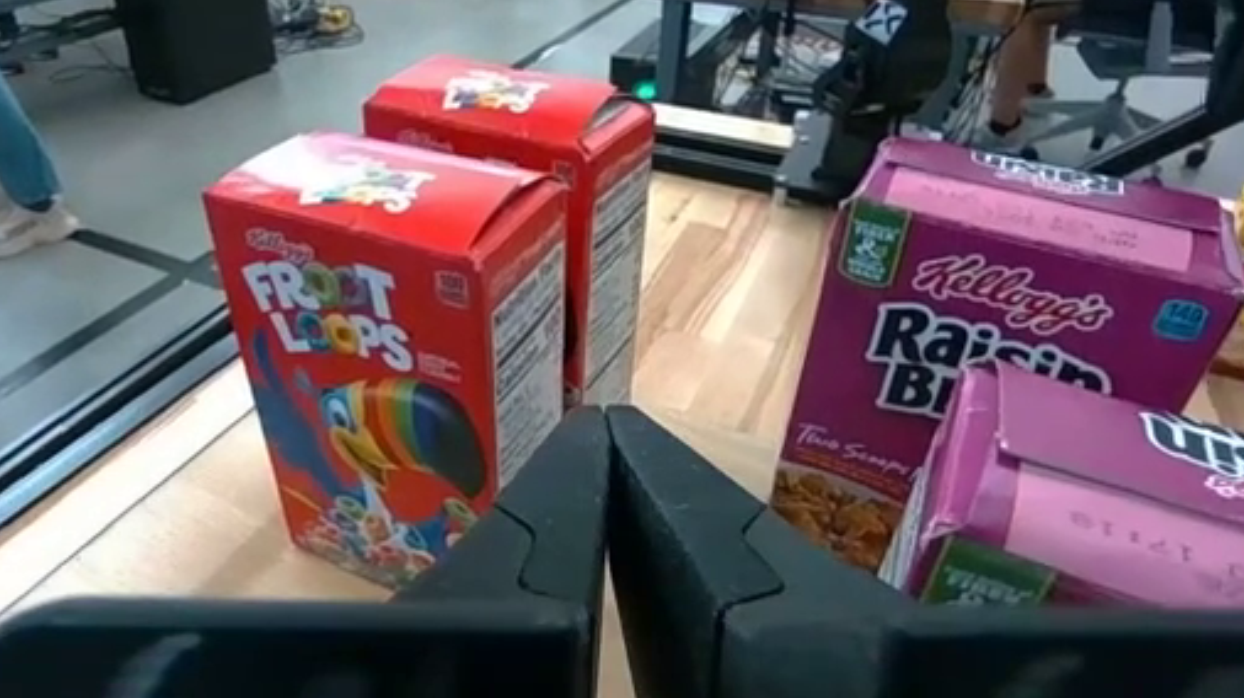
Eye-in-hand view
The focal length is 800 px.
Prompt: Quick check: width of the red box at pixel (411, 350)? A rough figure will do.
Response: 8 cm

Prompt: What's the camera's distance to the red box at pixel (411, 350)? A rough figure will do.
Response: 17 cm

